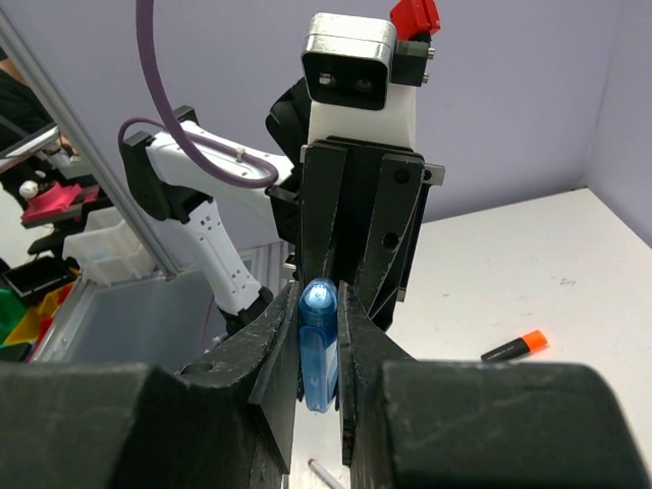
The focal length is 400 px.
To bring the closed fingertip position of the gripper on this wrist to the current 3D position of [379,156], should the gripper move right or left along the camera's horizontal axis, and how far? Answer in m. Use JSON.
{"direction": "right", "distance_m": 0.029}

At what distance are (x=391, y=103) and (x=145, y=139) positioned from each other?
328 mm

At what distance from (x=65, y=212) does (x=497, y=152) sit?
4.316ft

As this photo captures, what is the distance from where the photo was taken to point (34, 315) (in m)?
1.253

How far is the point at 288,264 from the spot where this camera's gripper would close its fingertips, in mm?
116

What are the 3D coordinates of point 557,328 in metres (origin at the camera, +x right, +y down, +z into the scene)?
(0.371, 0.143, 0.658)

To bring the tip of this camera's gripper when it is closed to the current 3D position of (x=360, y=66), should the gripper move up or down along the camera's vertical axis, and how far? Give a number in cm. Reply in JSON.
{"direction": "up", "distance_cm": 10.0}

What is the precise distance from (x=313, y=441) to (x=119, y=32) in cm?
73.7

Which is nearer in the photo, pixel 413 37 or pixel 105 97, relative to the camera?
pixel 413 37

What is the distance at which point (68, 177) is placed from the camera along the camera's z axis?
95.4 centimetres

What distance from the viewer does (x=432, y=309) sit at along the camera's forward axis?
2.444ft

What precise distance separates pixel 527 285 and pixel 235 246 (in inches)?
25.56

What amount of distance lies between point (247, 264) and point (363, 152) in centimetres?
78.1

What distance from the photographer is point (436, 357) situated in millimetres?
670

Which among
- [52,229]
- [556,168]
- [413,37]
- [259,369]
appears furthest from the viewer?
[52,229]

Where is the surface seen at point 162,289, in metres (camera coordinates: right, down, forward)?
(-0.408, 0.114, 0.953)

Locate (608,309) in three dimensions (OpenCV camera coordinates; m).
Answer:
(0.460, 0.112, 0.663)

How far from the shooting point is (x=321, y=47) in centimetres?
18.3

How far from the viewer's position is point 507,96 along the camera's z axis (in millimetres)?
792

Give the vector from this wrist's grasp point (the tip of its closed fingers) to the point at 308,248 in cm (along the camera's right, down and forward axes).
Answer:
(-0.8, -1.6, 5.5)

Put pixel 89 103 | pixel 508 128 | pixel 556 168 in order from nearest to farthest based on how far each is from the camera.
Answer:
pixel 89 103 < pixel 508 128 < pixel 556 168

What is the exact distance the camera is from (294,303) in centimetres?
12.0

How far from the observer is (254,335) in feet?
0.306

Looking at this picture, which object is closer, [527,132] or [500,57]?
[500,57]

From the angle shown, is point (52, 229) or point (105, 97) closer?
point (105, 97)

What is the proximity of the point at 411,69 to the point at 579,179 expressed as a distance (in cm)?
92.6

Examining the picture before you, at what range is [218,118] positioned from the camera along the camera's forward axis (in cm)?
76.8
